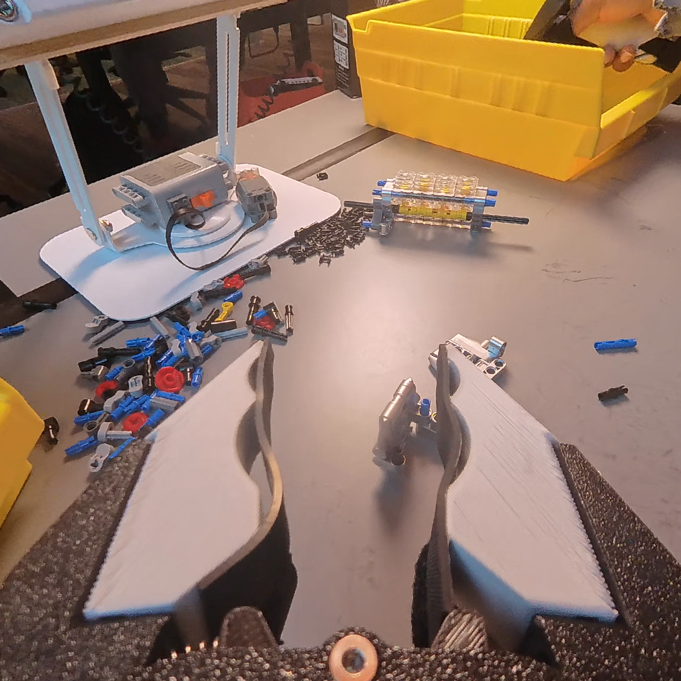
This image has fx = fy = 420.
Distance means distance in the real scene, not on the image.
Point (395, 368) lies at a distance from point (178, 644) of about 0.21 m.
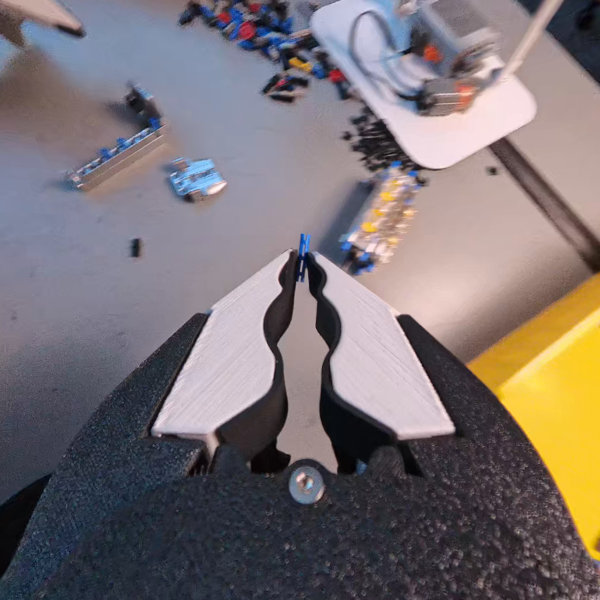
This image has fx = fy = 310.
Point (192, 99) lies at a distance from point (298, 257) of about 0.26 m.
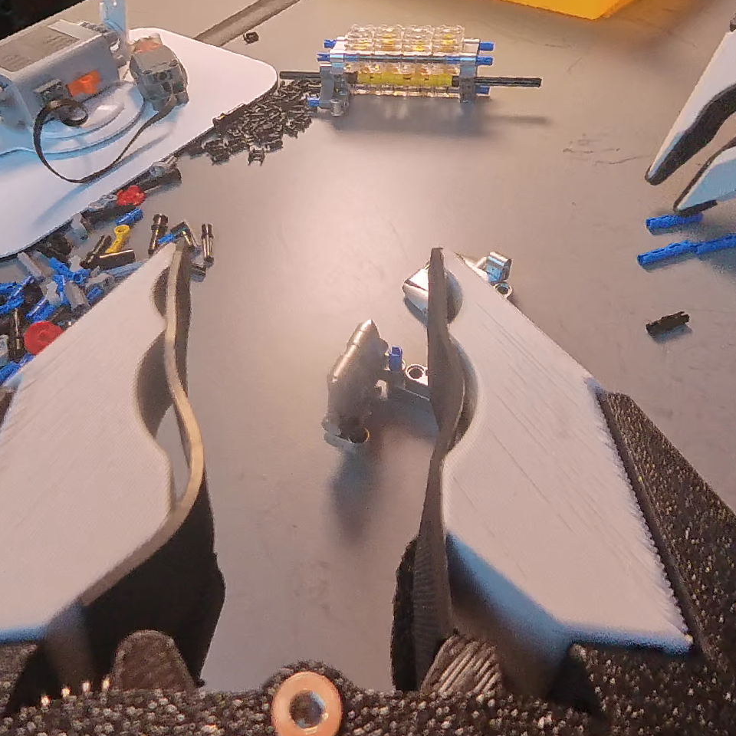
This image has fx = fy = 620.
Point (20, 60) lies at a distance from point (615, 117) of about 0.34 m.
